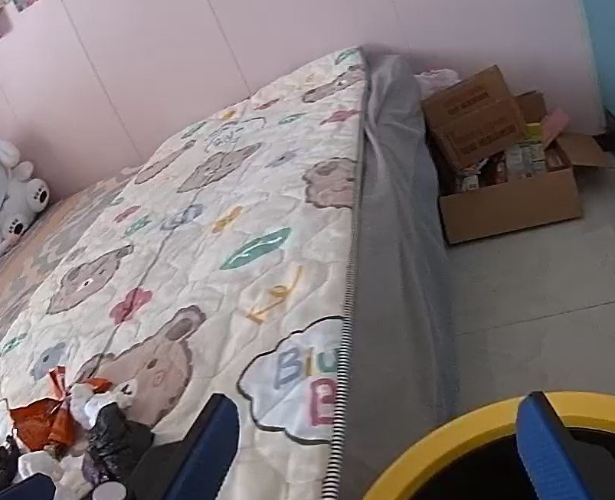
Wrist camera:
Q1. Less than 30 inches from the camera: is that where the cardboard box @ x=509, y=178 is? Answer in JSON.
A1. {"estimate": false}

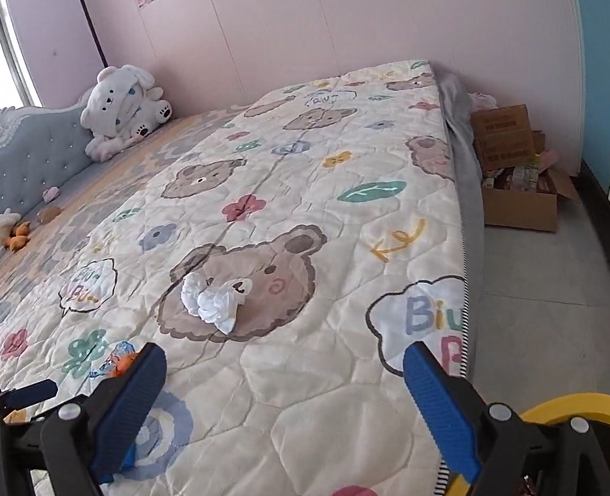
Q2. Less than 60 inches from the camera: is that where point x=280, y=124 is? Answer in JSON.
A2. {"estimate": true}

